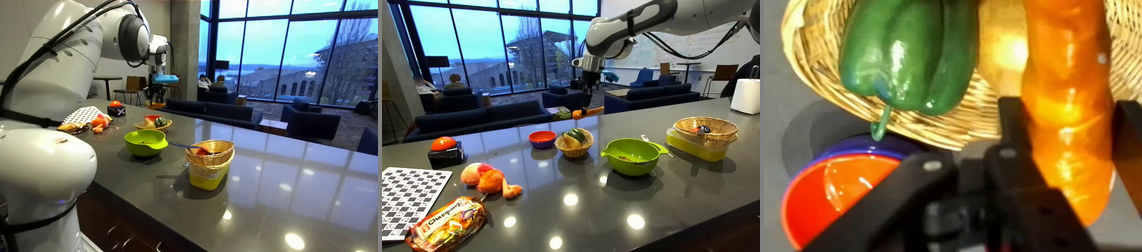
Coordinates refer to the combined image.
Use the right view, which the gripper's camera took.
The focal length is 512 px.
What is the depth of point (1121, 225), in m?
0.49
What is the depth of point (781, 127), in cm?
42.5
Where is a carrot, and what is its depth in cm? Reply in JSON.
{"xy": [1064, 17], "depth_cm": 14.9}
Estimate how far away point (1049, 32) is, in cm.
15.2
